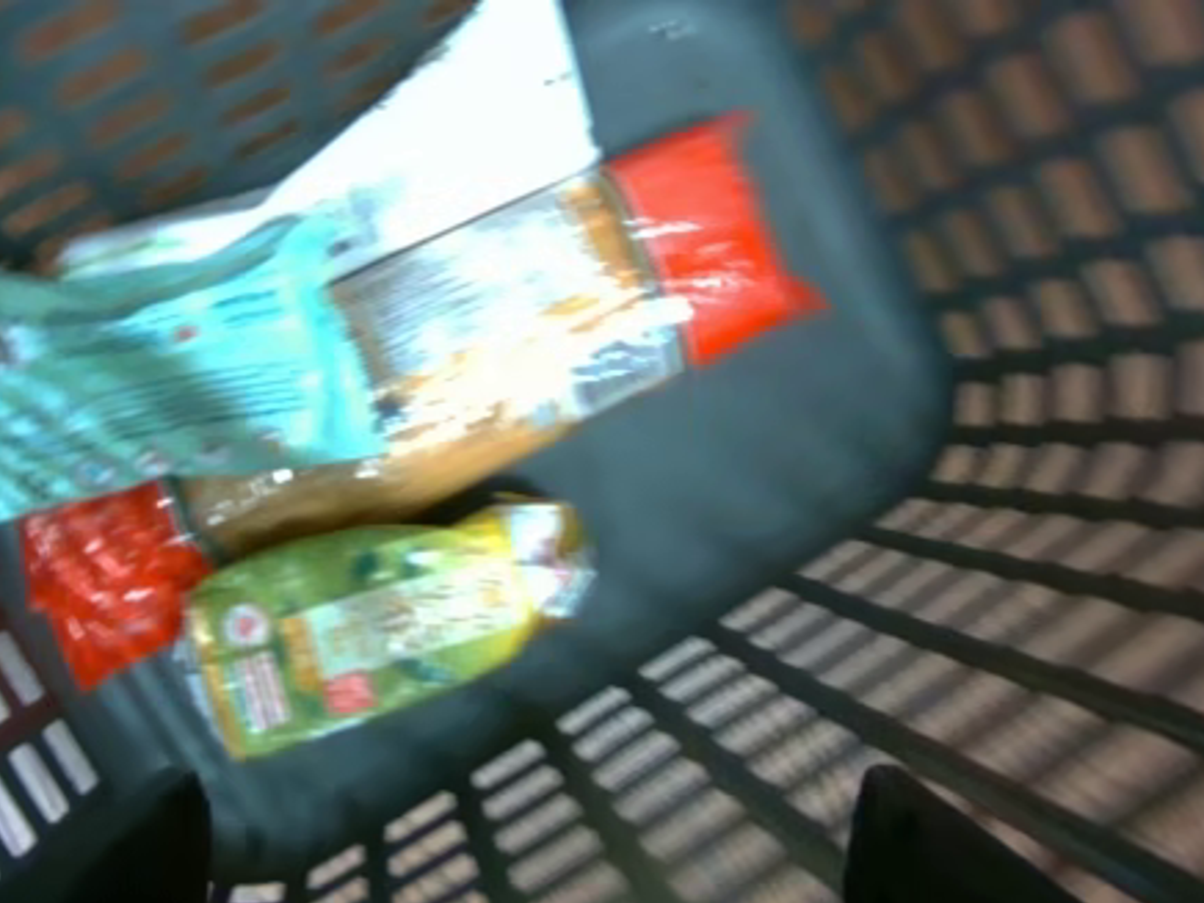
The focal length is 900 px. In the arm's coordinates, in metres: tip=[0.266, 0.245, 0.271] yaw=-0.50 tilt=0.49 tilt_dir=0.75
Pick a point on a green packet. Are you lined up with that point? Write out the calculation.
Green packet: at (365, 617)
Spot straight below the gripper: (406, 607)
Gap right in the picture ≈ -0.013 m
Gap up in the picture ≈ -0.004 m
Picture right, in the arm's axes = (cos(yaw), sin(yaw)) = (cos(-0.50), sin(-0.50)) = (0.878, -0.479)
Picture up, in the arm's axes = (-sin(yaw), cos(yaw)) = (0.479, 0.878)
Move = gap right × picture right + gap up × picture up = -0.013 × (0.878, -0.479) + (-0.004) × (0.479, 0.878) = (-0.013, 0.003) m
Target = tip + move = (0.266, 0.245) + (-0.013, 0.003) = (0.253, 0.248) m
Distance to move = √((-0.013)² + 0.003²) = 0.013 m
Lined up (within 0.02 m)? 0.013 < 0.02, so yes
